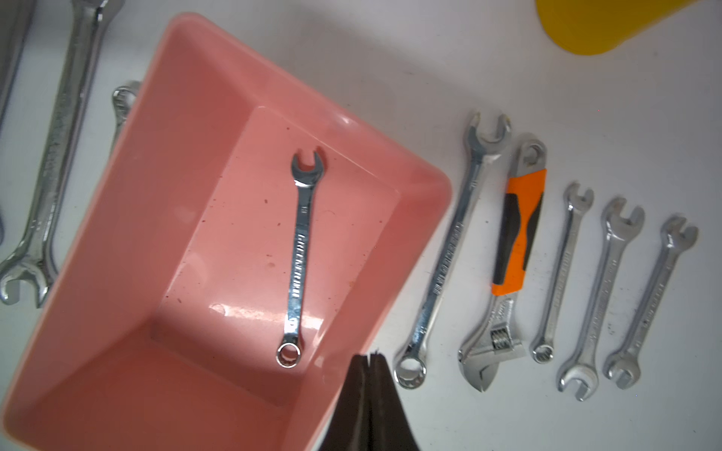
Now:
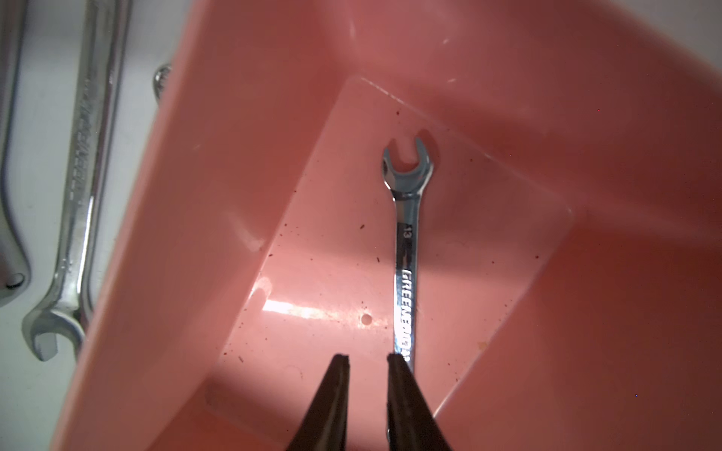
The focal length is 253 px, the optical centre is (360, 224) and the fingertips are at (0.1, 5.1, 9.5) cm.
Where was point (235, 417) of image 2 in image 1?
[172, 348]
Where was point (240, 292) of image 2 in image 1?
[179, 250]
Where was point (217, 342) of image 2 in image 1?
[160, 288]
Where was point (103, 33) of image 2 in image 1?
[78, 65]
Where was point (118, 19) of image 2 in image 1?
[90, 57]
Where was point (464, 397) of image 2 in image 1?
[340, 323]
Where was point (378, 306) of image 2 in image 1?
[279, 258]
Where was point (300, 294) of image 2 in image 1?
[223, 249]
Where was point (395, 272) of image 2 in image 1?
[294, 236]
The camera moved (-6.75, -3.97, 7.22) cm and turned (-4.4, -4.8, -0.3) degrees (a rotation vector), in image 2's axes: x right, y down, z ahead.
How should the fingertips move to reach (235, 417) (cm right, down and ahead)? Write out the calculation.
In image 1: (172, 348)
Lens distortion: small
With the camera's turn undone = (172, 348) rotated by (4.4, 4.8, 0.3) degrees = (208, 318)
Shift in y = 318 - 417 = -99 px
Pixels from centre = 318 - 224 = 94 px
Depth = (focal length × move down - pixels from centre × move ahead) / shift = (253 × (-3.97) - 94 × 7.22) / (-99) = (-1004.41 - 678.68) / (-99) = -1683.09 / (-99) = 17.0 cm
Right of the camera ≈ -8.4 cm
Down from the camera ≈ 12.1 cm
Offset = (right, down, depth) - fingertips = (-8.4, 12.1, 17.0) - (0.1, 5.1, 9.5) = (-8.5, 7.0, 7.5) cm
Would closing now pinch that exact spot? no
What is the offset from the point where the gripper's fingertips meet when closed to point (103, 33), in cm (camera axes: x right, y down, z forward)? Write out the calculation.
In image 1: (78, 65)
Lens distortion: small, but non-square pixels can throw off triangulation
Estimated depth ≈ 12.7 cm
Right of the camera ≈ -12.9 cm
Down from the camera ≈ -9.0 cm
Offset = (right, down, depth) - fingertips = (-12.9, -9.0, 12.7) - (0.1, 5.1, 9.5) = (-13.0, -14.1, 3.2) cm
Would closing now pinch that exact spot? no
